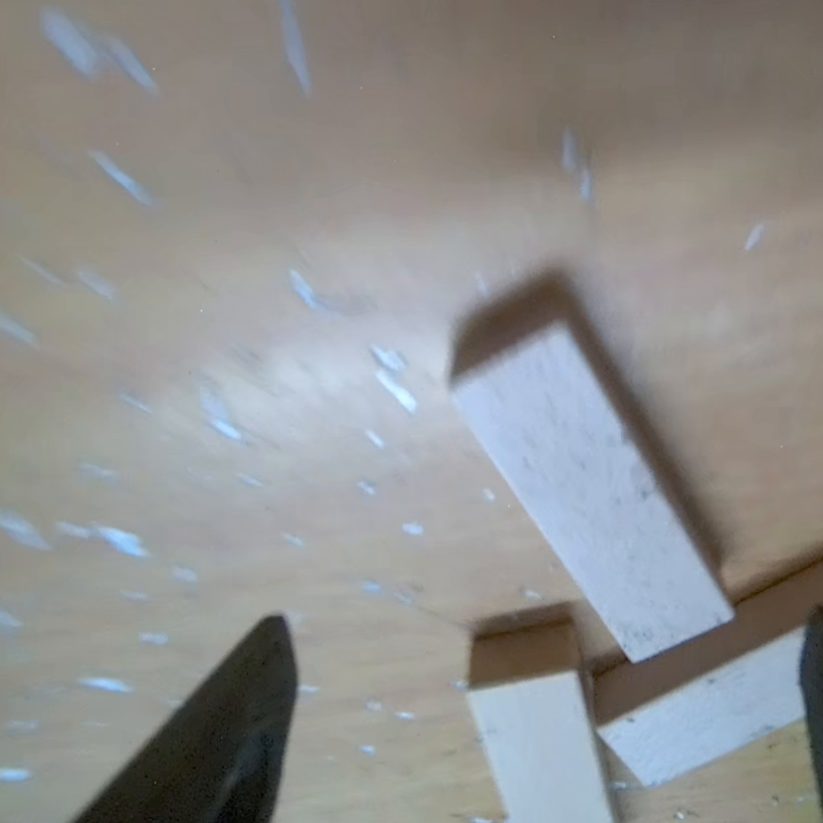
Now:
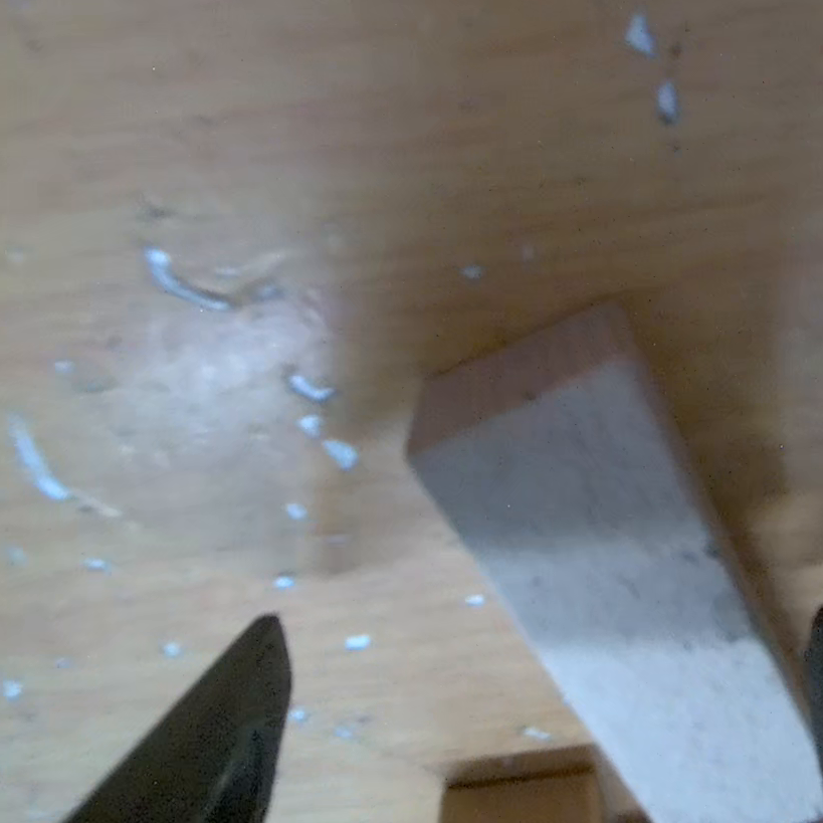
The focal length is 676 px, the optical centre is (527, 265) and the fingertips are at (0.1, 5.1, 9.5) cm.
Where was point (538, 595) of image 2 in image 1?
[526, 471]
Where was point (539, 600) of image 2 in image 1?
[527, 475]
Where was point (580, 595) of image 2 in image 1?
[551, 470]
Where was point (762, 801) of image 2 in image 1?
[679, 613]
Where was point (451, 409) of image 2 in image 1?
[472, 362]
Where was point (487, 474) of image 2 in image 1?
[493, 399]
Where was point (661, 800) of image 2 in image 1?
[615, 615]
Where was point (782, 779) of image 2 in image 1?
[689, 593]
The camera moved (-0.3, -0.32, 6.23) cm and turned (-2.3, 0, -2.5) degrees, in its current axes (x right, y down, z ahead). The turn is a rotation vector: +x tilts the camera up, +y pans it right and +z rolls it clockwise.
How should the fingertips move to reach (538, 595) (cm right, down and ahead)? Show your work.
Match in image 1: (526, 471)
Lens distortion: small
Without the rotation = (526, 471) rotated by (2.3, 0, 2.5) degrees = (518, 441)
Shift in y = 441 - 595 = -154 px
Pixels from centre = 441 - 265 = 176 px
Depth = (focal length · move down - pixels from centre · move ahead) / shift = (676 · (-0.32) - 176 · 6.23) / (-154) = (-216.32 - 1096.48) / (-154) = -1312.8 / (-154) = 8.5 cm
Right of the camera ≈ 0.1 cm
Down from the camera ≈ 3.9 cm
Offset = (right, down, depth) - fingertips = (0.1, 3.9, 8.5) - (0.1, 5.1, 9.5) = (0.0, -1.2, -1.0) cm
Would the fingertips close on that exact spot? maybe
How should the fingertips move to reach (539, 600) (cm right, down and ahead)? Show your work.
Match in image 1: (527, 475)
Lens distortion: small
Without the rotation = (527, 475) rotated by (2.3, 0, 2.5) degrees = (519, 445)
Shift in y = 445 - 600 = -155 px
Pixels from centre = 445 - 265 = 180 px
Depth = (focal length · move down - pixels from centre · move ahead) / shift = (676 · (-0.32) - 180 · 6.23) / (-155) = (-216.32 - 1121.4) / (-155) = -1337.72 / (-155) = 8.6 cm
Right of the camera ≈ 0.1 cm
Down from the camera ≈ 4.0 cm
Offset = (right, down, depth) - fingertips = (0.1, 4.0, 8.6) - (0.1, 5.1, 9.5) = (0.0, -1.1, -0.9) cm
Would the fingertips close on that exact spot? maybe
